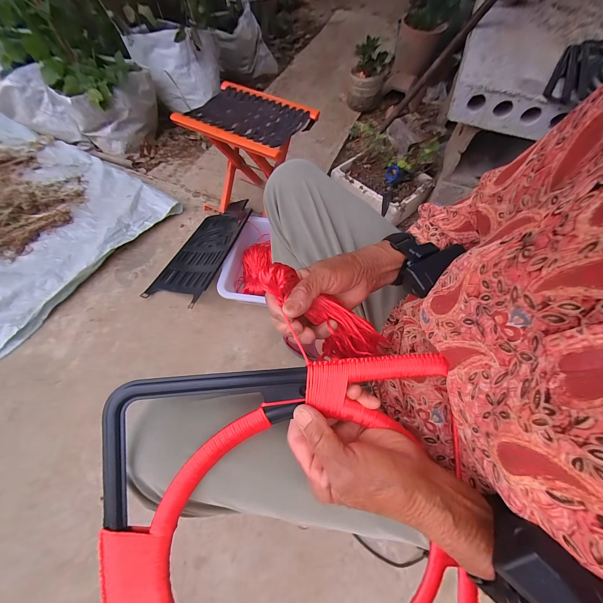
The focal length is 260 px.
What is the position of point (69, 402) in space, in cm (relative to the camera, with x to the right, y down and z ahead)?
(-56.4, 24.6, 62.4)

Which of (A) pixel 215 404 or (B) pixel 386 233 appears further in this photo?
(B) pixel 386 233

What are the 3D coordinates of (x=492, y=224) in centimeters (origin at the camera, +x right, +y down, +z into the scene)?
(20.2, -8.2, 27.1)

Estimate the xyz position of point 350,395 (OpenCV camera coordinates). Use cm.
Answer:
(4.5, 8.6, 23.6)

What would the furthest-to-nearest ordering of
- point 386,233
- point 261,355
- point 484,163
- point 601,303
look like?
1. point 484,163
2. point 261,355
3. point 386,233
4. point 601,303

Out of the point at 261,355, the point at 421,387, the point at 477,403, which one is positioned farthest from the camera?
the point at 261,355

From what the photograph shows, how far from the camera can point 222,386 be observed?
0.717 ft

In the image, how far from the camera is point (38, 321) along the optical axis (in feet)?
2.380

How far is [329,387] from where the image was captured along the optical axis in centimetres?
23.2

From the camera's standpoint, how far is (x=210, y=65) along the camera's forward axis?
1243 mm

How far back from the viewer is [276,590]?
0.504 metres

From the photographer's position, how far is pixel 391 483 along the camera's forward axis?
0.180m

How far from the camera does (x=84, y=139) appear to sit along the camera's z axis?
116.4cm

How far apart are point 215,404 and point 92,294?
0.792 m

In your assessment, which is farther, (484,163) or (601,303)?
(484,163)

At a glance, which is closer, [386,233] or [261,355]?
[386,233]

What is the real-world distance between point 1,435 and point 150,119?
4.110 ft

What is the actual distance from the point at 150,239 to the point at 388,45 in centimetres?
194.3

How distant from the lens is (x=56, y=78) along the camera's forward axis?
3.321 feet

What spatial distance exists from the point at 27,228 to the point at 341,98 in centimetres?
146.2

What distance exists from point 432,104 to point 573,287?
168.2 cm

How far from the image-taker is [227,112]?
71.9 centimetres

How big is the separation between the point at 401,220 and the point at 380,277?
2.533 feet
